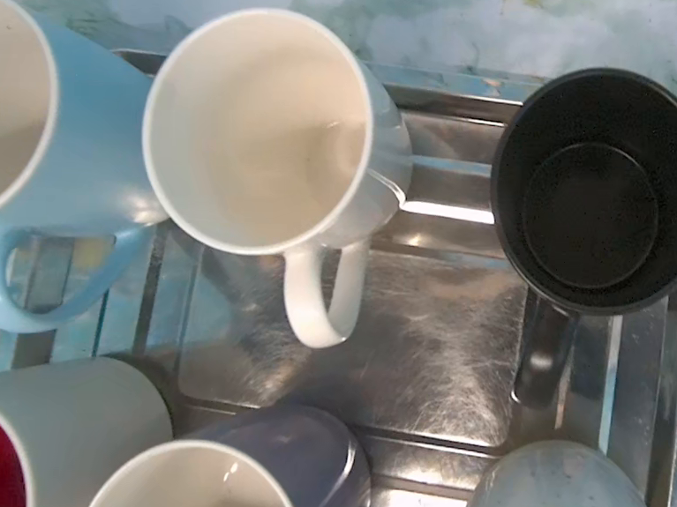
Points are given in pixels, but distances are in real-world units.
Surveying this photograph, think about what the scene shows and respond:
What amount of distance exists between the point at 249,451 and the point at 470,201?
0.15 metres

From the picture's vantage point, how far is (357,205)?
0.23 meters

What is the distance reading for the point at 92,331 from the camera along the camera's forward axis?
367 millimetres

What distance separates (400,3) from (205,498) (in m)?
0.25

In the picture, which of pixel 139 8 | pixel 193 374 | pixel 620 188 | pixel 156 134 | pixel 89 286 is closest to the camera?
pixel 156 134

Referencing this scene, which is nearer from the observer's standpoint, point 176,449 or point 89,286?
point 176,449

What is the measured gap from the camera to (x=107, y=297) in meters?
0.36

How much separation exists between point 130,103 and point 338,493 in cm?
17.5

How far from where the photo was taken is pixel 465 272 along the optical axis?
0.985 ft

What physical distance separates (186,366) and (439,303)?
13.3 centimetres

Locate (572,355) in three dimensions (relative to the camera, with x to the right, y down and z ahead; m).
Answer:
(0.114, 0.048, 0.276)

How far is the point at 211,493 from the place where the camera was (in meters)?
0.31

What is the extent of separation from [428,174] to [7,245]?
0.561 ft

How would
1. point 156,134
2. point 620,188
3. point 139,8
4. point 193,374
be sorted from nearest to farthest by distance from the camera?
1. point 156,134
2. point 620,188
3. point 193,374
4. point 139,8

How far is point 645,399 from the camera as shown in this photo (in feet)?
0.87

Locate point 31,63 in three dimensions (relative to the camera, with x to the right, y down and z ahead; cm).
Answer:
(-12.3, -7.8, 30.3)

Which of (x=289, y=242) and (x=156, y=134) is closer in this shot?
(x=289, y=242)

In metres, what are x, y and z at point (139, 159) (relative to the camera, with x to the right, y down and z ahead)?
(-0.078, -0.039, 0.289)

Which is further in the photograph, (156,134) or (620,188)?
(620,188)

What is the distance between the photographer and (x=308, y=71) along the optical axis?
0.866ft

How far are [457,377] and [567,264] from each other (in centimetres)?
7.7

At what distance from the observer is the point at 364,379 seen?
0.32 m

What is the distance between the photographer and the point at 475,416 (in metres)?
0.29
